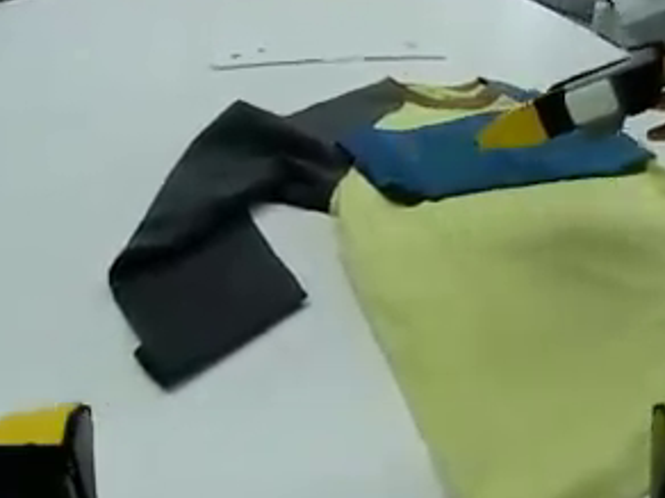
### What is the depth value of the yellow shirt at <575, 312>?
Looks like 263 mm.

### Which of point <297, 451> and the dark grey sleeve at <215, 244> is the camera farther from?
The dark grey sleeve at <215, 244> is more distant.

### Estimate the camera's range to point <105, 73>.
Maybe 481 mm.

